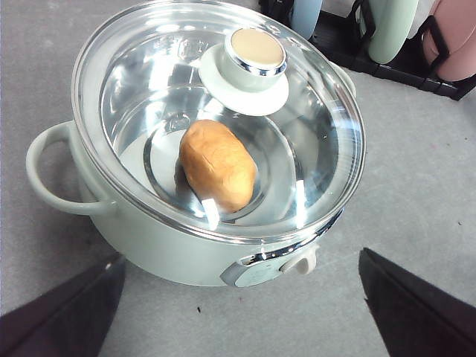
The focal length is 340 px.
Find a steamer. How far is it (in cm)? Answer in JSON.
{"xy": [175, 249], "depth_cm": 24.0}
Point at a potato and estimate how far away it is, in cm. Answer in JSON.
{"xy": [217, 164], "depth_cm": 29.2}
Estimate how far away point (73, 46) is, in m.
0.44
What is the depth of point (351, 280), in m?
0.40
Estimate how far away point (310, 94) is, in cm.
34.6
